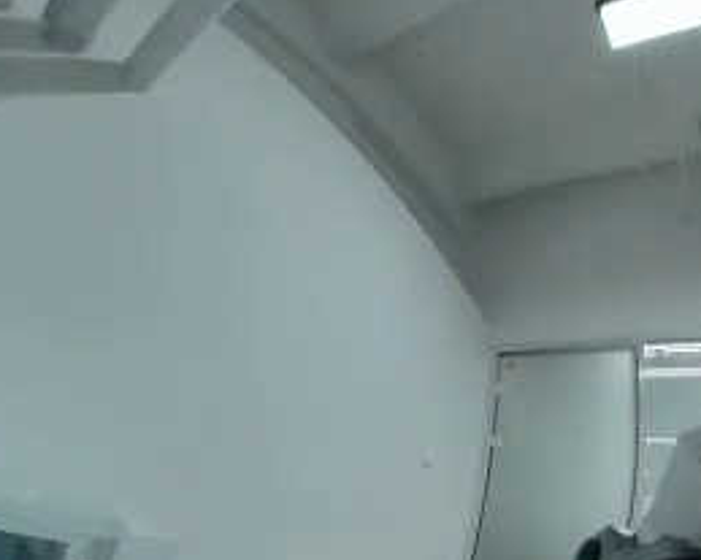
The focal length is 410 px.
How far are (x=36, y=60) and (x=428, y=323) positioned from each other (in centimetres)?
188.7

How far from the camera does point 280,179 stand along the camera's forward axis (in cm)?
137.5

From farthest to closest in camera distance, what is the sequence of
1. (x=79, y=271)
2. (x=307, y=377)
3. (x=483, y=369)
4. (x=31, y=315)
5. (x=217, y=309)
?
(x=483, y=369) → (x=307, y=377) → (x=217, y=309) → (x=79, y=271) → (x=31, y=315)

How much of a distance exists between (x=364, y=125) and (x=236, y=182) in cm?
130.7

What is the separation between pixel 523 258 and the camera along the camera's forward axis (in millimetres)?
3303

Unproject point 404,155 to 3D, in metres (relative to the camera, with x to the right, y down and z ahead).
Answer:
(0.339, -0.735, 2.673)

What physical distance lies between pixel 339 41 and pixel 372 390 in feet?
6.041

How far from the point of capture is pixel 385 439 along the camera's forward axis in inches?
63.79

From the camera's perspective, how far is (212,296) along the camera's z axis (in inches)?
40.01

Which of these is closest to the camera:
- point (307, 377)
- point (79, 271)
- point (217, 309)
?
point (79, 271)

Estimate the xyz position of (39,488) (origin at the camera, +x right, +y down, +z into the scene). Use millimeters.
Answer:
(-550, 374, 530)

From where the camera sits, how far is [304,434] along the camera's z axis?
1207 millimetres

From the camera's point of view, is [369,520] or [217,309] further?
[369,520]

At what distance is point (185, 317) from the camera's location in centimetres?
92.8

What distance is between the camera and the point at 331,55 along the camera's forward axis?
88.73 inches

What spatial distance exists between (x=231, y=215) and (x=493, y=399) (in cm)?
241.5

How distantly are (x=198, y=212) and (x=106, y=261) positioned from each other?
0.316 meters

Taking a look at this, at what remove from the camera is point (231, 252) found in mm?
1111

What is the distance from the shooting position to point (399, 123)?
272.2cm

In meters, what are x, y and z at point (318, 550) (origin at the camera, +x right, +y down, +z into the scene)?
(-0.040, 0.858, 1.178)

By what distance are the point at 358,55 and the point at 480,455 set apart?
7.949 feet

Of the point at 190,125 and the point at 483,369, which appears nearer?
the point at 190,125

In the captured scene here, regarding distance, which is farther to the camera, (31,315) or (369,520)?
(369,520)
